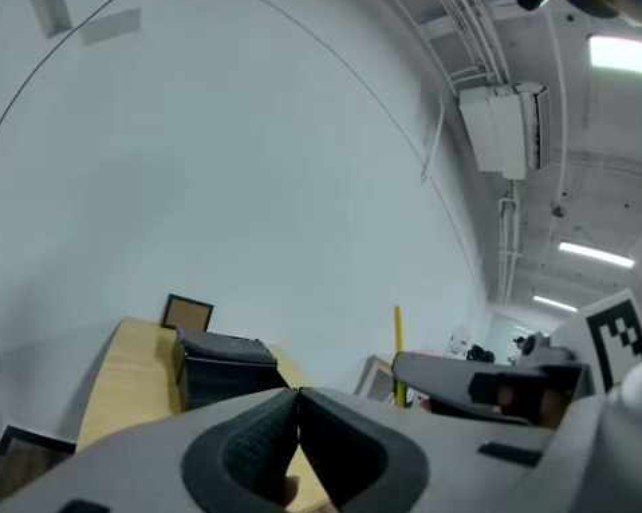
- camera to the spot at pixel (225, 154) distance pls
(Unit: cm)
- 60.2 cm
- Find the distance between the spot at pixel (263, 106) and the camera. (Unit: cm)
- 66.3 cm
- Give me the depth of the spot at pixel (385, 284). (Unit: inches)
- 49.3 in
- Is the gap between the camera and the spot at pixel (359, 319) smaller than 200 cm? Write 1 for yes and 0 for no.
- 1
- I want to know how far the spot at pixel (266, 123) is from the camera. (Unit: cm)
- 67.9 cm
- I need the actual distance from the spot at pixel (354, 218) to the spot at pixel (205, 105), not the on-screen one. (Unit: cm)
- 77.8 cm
